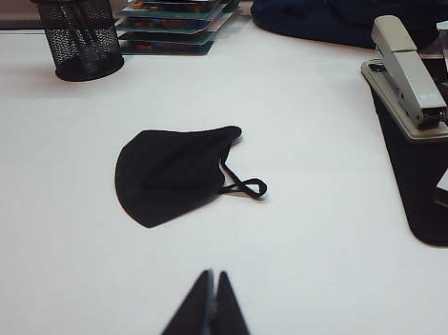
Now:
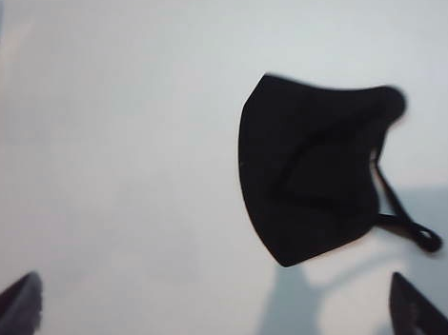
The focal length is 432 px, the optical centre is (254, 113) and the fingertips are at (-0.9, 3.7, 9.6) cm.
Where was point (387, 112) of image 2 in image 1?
[230, 136]
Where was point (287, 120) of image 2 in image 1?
[158, 149]
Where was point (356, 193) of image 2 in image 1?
[207, 178]
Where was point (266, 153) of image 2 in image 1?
[139, 167]
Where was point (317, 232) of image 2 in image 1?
[177, 204]
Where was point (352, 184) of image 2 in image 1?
[204, 174]
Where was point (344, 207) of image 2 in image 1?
[198, 187]
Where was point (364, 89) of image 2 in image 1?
[214, 129]
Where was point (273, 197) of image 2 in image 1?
[142, 190]
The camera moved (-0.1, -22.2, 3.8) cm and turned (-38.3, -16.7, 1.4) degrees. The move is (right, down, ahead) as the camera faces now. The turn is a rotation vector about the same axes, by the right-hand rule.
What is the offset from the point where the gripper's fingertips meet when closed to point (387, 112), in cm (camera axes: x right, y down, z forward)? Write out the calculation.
Match in image 1: (230, 136)
Lens distortion: small
Corrected for the turn = (230, 136) rotated by (38.3, 16.7, -1.4) degrees = (369, -201)
Parallax in y = -201 - 112 = -313 px
Pixels from centre = -201 - 113 = -314 px
Depth = (focal length * move down - pixels from centre * move ahead) / parallax = (432 * (-22.2) - (-314) * 3.8) / (-313) = (-9590.4 - (-1193.2)) / (-313) = -8397.2 / (-313) = 26.8 cm
Right of the camera = (x - centre x) * depth / focal length = (387 - 254) * 26.8 / 432 = 8.3 cm
Down from the camera = (y - centre y) * depth / focal length = (112 - 113) * 26.8 / 432 = -0.1 cm
From the fingertips = (right, down, depth) - fingertips = (8.3, -0.1, 26.8) - (-0.9, 3.7, 9.6) = (9.2, -3.8, 17.2) cm
Between the fingers? no
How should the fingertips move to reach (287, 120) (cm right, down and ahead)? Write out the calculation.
Match in image 1: (158, 149)
Lens distortion: small
Corrected for the turn = (158, 149) rotated by (38.3, 16.7, -1.4) degrees = (282, -171)
Parallax in y = -171 - 120 = -291 px
Pixels from centre = -171 - 113 = -284 px
Depth = (focal length * move down - pixels from centre * move ahead) / parallax = (432 * (-22.2) - (-284) * 3.8) / (-291) = (-9590.4 - (-1079.2)) / (-291) = -8511.2 / (-291) = 29.2 cm
Right of the camera = (x - centre x) * depth / focal length = (287 - 254) * 29.2 / 432 = 2.2 cm
Down from the camera = (y - centre y) * depth / focal length = (120 - 113) * 29.2 / 432 = 0.5 cm
From the fingertips = (right, down, depth) - fingertips = (2.2, 0.5, 29.2) - (-0.9, 3.7, 9.6) = (3.1, -3.2, 19.6) cm
Between the fingers? no
